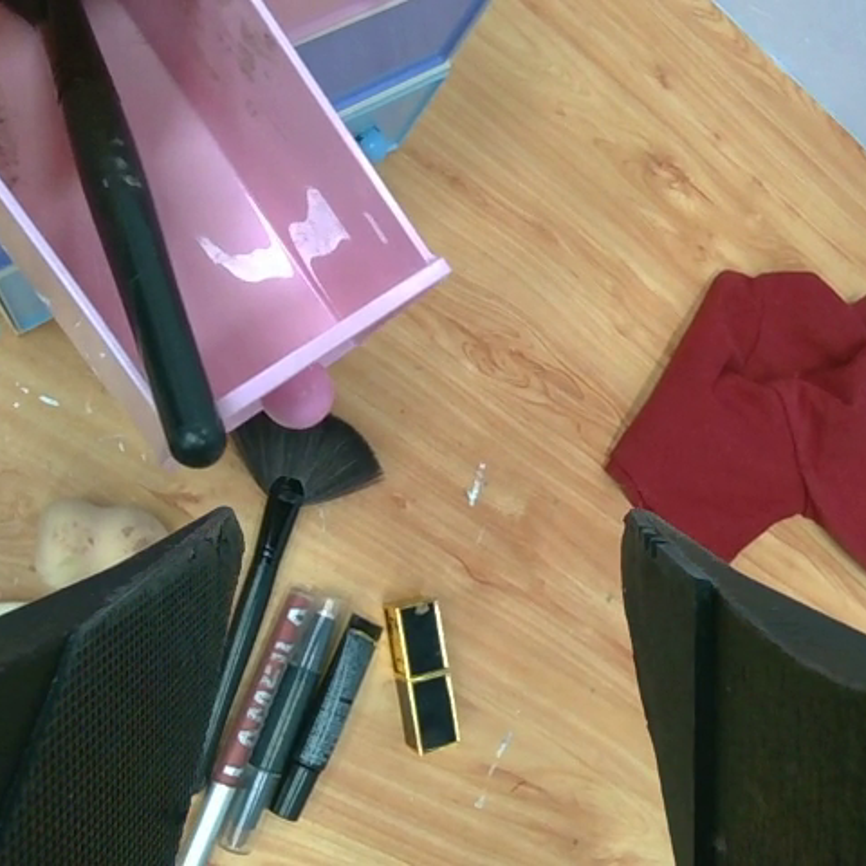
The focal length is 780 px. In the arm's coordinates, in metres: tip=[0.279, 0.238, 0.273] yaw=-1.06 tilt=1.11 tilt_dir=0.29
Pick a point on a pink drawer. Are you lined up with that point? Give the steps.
Pink drawer: at (304, 260)
Where the gripper would land if lowered vertically: (248, 563)
Gap right in the image: about -0.014 m (measured parallel to the ground, though from here the point appears right of the landing spot)
Gap up in the image: about 0.082 m
Image right, in the arm's axes = (cos(yaw), sin(yaw)) = (cos(-1.06), sin(-1.06)) = (0.489, -0.872)
Image up, in the arm's axes = (-sin(yaw), cos(yaw)) = (0.872, 0.489)
Move = gap right * image right + gap up * image up = -0.014 * (0.489, -0.872) + 0.082 * (0.872, 0.489) = (0.065, 0.052) m
Goal = tip + move = (0.279, 0.238) + (0.065, 0.052) = (0.344, 0.290) m
Distance to move = sqrt(0.065^2 + 0.052^2) = 0.083 m
Lined up (within 0.02 m)? 0.083 >= 0.02, so no
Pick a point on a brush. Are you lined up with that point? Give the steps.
Brush: at (112, 175)
Where the gripper would land if lowered vertically: (248, 563)
Gap right in the image: about -0.064 m
Gap up in the image: about 0.077 m
Image right, in the arm's axes = (cos(yaw), sin(yaw)) = (cos(-1.06), sin(-1.06)) = (0.489, -0.872)
Image up, in the arm's axes = (-sin(yaw), cos(yaw)) = (0.872, 0.489)
Move = gap right * image right + gap up * image up = -0.064 * (0.489, -0.872) + 0.077 * (0.872, 0.489) = (0.036, 0.093) m
Goal = tip + move = (0.279, 0.238) + (0.036, 0.093) = (0.315, 0.331) m
Distance to move = sqrt(0.036^2 + 0.093^2) = 0.100 m
Lined up (within 0.02 m)? 0.100 >= 0.02, so no
